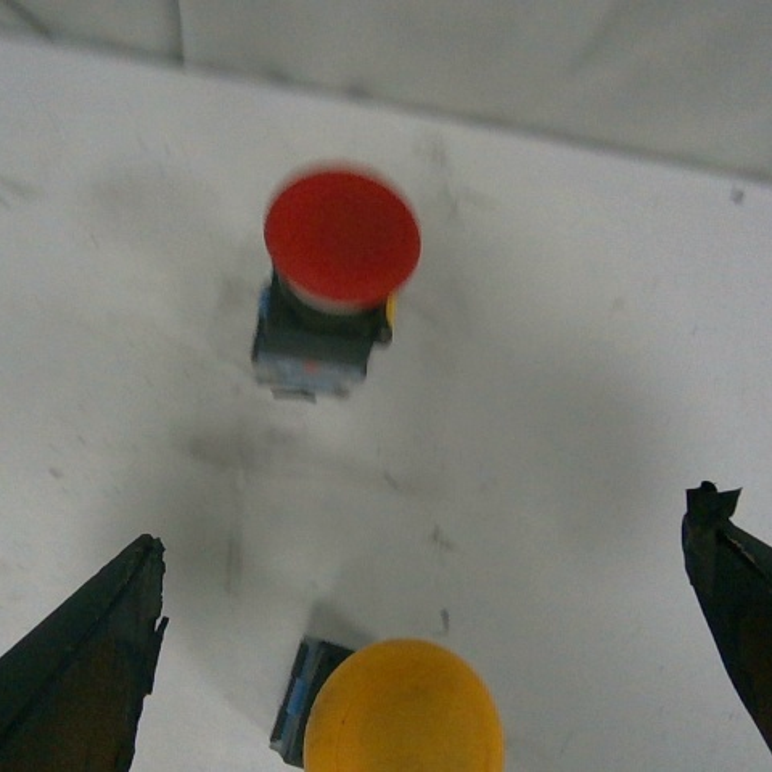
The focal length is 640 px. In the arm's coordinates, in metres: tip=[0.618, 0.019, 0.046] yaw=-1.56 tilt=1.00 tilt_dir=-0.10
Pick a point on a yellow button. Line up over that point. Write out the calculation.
Yellow button: pixel (396, 708)
Going straight down, the gripper lands at: (313, 619)
Offset right in the picture ≈ 0.007 m
Offset up in the picture ≈ -0.024 m
Picture right, in the arm's axes = (cos(yaw), sin(yaw)) = (cos(-1.56), sin(-1.56)) = (0.011, -1.000)
Picture up, in the arm's axes = (-sin(yaw), cos(yaw)) = (1.000, 0.011)
Move = offset right × picture right + offset up × picture up = 0.007 × (0.011, -1.000) + (-0.024) × (1.000, 0.011) = (-0.024, -0.007) m
New position = tip + move = (0.618, 0.019) + (-0.024, -0.007) = (0.594, 0.012) m
Distance to move = √((-0.024)² + (-0.007)²) = 0.025 m
Lined up to begin with (within 0.02 m)? 0.025 ≥ 0.02, so no
